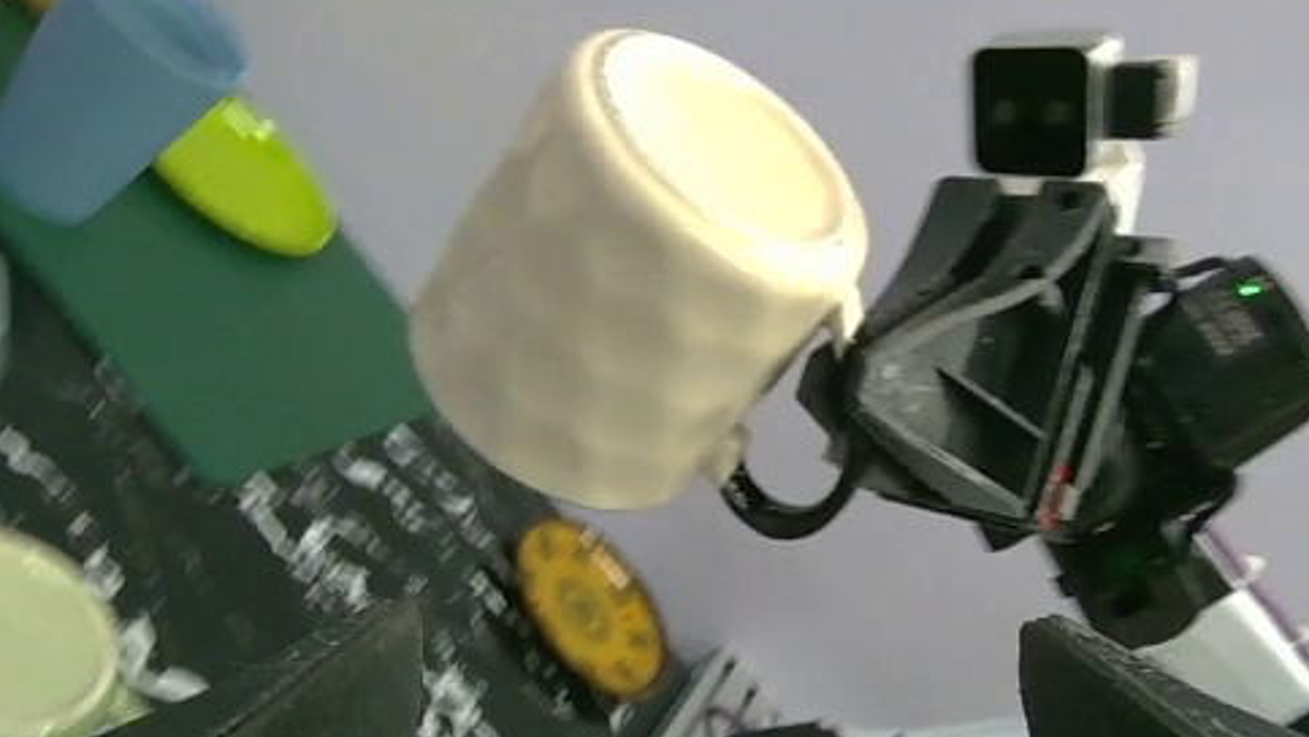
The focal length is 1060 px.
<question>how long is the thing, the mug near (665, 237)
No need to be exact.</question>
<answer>11 centimetres.</answer>
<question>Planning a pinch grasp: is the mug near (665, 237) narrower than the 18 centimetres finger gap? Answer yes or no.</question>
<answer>Yes.</answer>
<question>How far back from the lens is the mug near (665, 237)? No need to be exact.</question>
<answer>21 centimetres.</answer>
